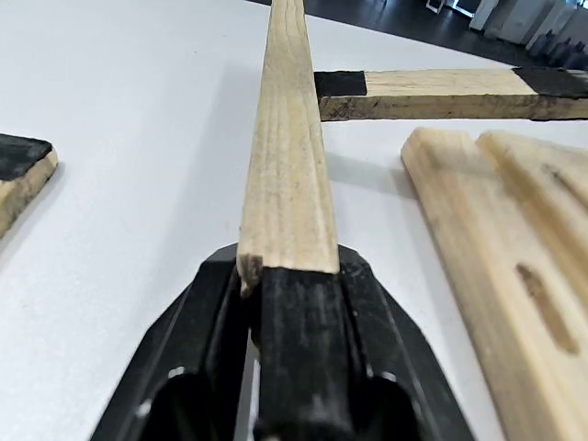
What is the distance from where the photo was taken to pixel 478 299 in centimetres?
10.4

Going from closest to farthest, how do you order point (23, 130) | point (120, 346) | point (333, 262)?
point (333, 262)
point (120, 346)
point (23, 130)

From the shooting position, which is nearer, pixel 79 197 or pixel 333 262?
pixel 333 262

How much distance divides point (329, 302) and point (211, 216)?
7.9 cm

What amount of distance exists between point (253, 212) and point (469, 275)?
0.092 meters

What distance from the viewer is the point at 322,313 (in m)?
0.055

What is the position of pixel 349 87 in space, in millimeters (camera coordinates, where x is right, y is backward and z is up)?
(24, -122, 65)

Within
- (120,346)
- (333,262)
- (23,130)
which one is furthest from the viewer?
(23,130)

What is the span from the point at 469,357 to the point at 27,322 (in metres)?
0.144

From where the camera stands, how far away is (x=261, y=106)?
104mm

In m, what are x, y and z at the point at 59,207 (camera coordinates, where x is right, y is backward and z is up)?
(-0.093, -0.110, 0.011)

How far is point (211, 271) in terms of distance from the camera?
0.069 metres

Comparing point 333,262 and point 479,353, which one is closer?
point 333,262

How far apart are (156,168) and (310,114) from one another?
75 millimetres

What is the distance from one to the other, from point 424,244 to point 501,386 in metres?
0.060

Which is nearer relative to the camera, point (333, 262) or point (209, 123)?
point (333, 262)

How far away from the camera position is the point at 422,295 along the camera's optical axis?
0.110 meters

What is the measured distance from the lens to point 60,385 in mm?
76

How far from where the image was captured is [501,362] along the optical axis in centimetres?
9.1

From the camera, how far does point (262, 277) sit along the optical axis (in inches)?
2.39

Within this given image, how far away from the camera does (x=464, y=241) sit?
0.384 ft

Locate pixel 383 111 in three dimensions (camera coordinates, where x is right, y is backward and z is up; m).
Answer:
(0.042, -0.131, 0.058)

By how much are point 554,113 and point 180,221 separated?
17.0 cm
